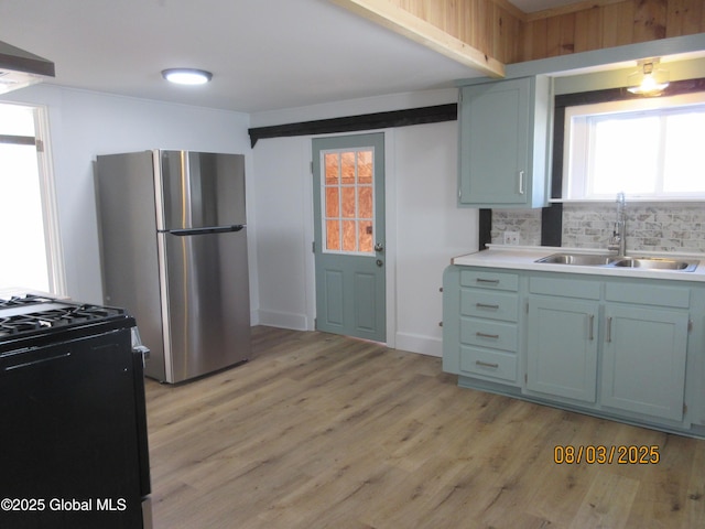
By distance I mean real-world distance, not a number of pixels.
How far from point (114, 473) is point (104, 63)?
2478 mm

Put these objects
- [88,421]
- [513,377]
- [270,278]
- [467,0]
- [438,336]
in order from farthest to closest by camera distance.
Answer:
1. [270,278]
2. [438,336]
3. [513,377]
4. [467,0]
5. [88,421]

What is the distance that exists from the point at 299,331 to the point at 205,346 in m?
1.41

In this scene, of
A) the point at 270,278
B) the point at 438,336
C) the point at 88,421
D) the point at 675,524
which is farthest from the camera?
the point at 270,278

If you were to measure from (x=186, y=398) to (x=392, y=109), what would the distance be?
9.29 ft

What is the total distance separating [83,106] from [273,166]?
1.86 meters

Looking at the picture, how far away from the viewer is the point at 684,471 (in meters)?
2.55

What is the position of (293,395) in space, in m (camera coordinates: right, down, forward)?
(-0.42, 0.92, 3.63)

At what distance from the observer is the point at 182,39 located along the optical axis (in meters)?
2.66

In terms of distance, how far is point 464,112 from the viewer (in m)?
3.63

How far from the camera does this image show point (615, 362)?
2.98 metres

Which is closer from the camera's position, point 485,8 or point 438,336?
point 485,8

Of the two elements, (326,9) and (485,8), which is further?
(485,8)

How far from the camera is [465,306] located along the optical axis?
11.6 feet

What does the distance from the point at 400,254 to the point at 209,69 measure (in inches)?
84.0

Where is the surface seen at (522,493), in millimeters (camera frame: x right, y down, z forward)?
(797, 1070, 2412)

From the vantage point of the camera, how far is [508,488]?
8.04 ft

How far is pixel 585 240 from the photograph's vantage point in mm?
3615

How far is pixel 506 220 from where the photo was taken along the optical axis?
396 cm

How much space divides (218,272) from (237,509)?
208cm

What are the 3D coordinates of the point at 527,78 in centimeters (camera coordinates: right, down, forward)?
(114, -121, 337)

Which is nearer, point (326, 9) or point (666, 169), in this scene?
point (326, 9)

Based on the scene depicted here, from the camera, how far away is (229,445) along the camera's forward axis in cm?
293
